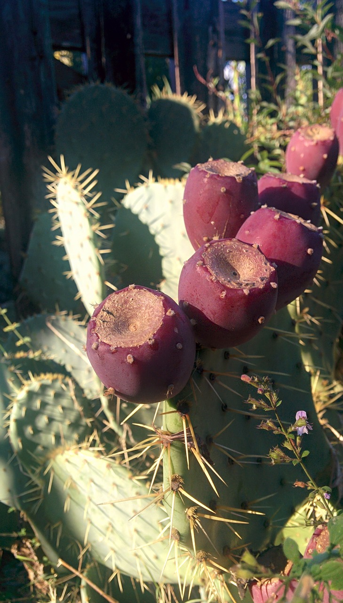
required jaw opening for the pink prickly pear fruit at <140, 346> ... 0.052 m
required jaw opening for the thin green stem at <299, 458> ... 0.002 m
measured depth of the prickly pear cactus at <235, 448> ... 0.418 m
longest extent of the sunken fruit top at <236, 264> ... 0.034 m
